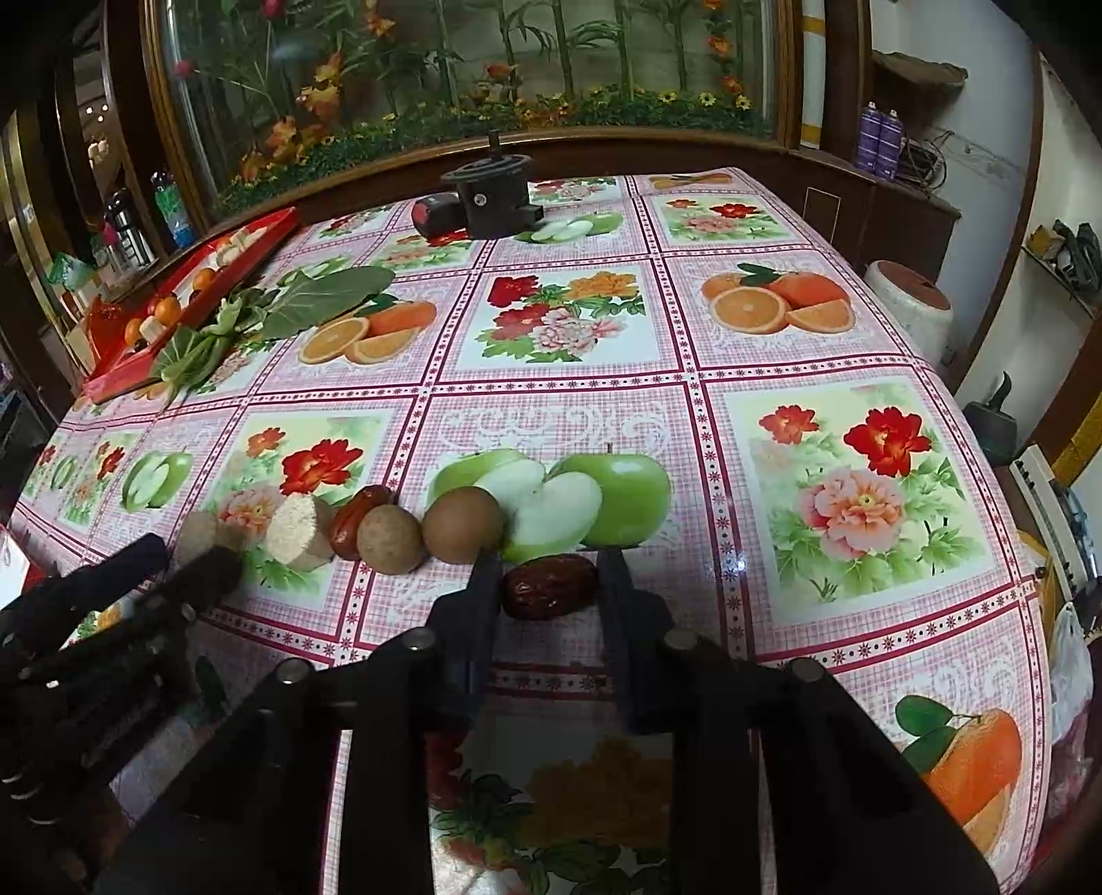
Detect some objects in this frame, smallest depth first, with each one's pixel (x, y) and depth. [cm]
small orange fruit: [837, 316]; 17.7 cm
small orange fruit: [755, 310]; 19.4 cm
small orange fruit: [799, 290]; 19.8 cm
small orange fruit: [713, 286]; 21.4 cm
small orange fruit: [376, 349]; 21.8 cm
small orange fruit: [330, 341]; 23.1 cm
green leafy vegetable: [307, 303]; 26.6 cm
black lidded pot: [492, 191]; 27.5 cm

